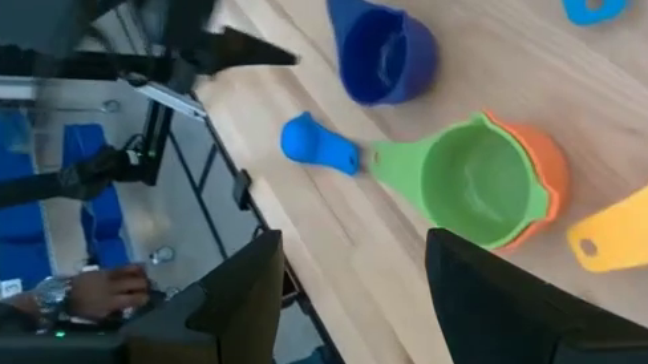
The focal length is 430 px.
To tow the green cup @ <461, 172> toward the nearer side edge of the picture, do you pull it left?
no
Would it be false to say the orange cup @ <541, 148> is to the left of the dark blue cup @ <384, 41> from the camera's view?
yes
Which should a helper touch first if told to work through the objects from left to right in this photo, the dark blue cup @ <384, 41> or the orange cup @ <541, 148>?
the dark blue cup
If y coordinates were measured upward from the bottom edge of the photo, which of the green cup @ <461, 172> or the dark blue cup @ <384, 41> would have the larger y?
the dark blue cup
Suppose a camera move to centre the green cup @ <461, 172> is too small. Which side of centre will the green cup @ <461, 172> still be on, left or right?
right
